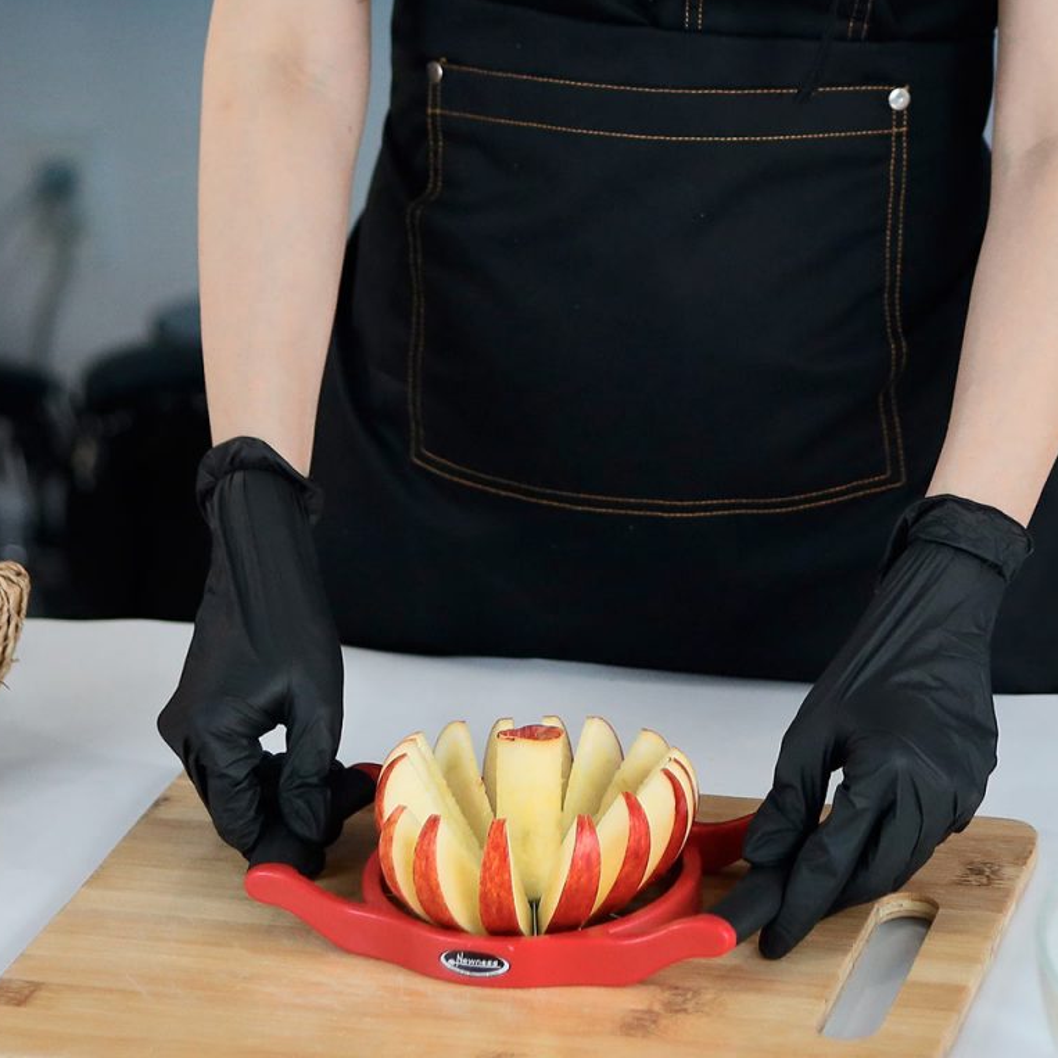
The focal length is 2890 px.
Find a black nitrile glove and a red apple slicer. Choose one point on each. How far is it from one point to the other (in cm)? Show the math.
Black nitrile glove: pixel (888, 730), depth ≈ 113.6 cm
Red apple slicer: pixel (520, 951), depth ≈ 106.1 cm
Gap across the image ≈ 16.2 cm
Depth gap = 113.6 - 106.1 = 7.5 cm
Distance = sqrt(gap across the image^2 + depth gap^2) = sqrt(16.2^2 + 7.5^2) = 17.9 cm
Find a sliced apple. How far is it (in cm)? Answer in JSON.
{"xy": [531, 798], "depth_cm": 110.7}
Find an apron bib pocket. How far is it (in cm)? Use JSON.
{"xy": [659, 293], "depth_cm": 143.6}
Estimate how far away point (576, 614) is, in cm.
146.3
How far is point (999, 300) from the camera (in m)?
1.283
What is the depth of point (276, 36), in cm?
143.8
